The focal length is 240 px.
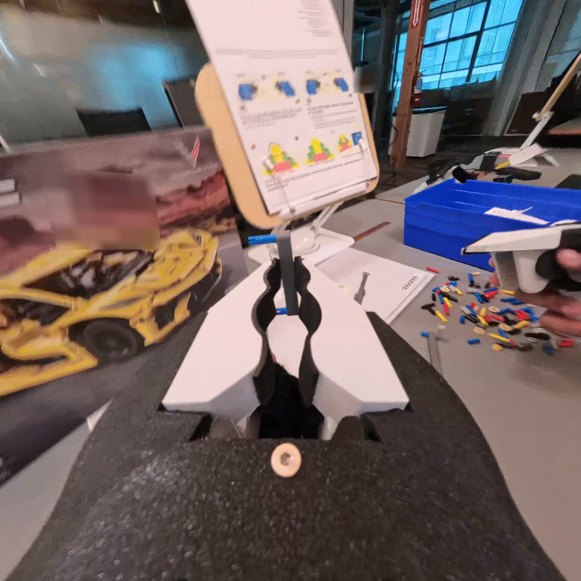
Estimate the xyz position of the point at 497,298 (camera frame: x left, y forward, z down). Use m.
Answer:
(-0.326, 0.385, 0.013)

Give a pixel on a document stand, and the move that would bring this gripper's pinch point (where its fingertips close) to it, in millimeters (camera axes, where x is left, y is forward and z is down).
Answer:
(283,126), offset (12, 247, -255)

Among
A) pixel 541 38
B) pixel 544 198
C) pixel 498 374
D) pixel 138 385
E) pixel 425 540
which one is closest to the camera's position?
pixel 425 540

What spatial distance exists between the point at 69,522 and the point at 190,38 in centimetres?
530.0

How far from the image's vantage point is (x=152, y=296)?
29.9cm

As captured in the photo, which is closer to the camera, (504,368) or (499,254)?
(499,254)

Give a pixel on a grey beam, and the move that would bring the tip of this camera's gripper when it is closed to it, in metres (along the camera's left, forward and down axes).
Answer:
[287,276], offset (0.002, -0.006, 0.006)

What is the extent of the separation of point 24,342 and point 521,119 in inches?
298.27

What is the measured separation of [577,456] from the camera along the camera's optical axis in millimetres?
215

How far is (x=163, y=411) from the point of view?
0.204ft

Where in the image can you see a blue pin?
(260, 240)

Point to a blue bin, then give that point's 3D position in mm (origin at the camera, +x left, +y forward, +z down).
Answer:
[471, 220], at (-315, 424, -122)

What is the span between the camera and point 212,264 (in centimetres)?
36.0

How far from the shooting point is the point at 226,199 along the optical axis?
0.35 meters

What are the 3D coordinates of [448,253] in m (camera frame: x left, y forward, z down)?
(-0.317, 0.487, -0.074)

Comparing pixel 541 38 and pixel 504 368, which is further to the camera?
pixel 541 38

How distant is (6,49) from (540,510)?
489.8cm

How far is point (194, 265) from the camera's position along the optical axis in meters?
0.34

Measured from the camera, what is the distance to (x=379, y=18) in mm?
4478

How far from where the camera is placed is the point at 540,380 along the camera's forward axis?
273mm
